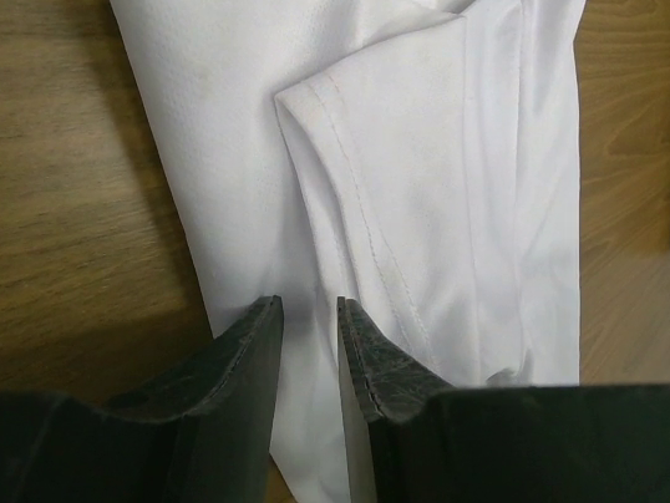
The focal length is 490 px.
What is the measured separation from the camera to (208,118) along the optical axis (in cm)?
12.6

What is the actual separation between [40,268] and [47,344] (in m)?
0.018

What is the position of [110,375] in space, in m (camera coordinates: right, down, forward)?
(-0.057, 0.031, 0.122)

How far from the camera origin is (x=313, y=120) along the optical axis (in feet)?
0.480

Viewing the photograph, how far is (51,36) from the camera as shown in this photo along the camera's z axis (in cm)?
10.2

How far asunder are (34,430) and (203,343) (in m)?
0.109

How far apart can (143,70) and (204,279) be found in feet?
0.182

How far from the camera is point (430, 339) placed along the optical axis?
0.199 m

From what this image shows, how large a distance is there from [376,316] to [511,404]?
14.6 cm

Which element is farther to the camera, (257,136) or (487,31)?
(487,31)

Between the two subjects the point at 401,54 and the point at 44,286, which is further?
the point at 401,54

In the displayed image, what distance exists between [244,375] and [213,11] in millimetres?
91

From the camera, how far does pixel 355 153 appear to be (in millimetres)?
161

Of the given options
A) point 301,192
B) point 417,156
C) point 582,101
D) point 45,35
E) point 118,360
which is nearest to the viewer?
point 45,35

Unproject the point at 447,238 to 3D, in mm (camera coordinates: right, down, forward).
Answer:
(45, -5, 195)

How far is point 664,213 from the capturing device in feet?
1.553

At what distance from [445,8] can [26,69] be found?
0.497 ft

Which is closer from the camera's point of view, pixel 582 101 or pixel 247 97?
pixel 247 97

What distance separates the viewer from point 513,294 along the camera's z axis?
25.2cm

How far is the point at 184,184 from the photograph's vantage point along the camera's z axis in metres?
0.124

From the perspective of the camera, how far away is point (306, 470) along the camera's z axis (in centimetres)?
17.3

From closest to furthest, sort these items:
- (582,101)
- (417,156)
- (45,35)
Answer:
(45,35), (417,156), (582,101)

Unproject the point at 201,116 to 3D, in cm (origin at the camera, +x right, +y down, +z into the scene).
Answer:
(-3.4, -3.5, 12.4)
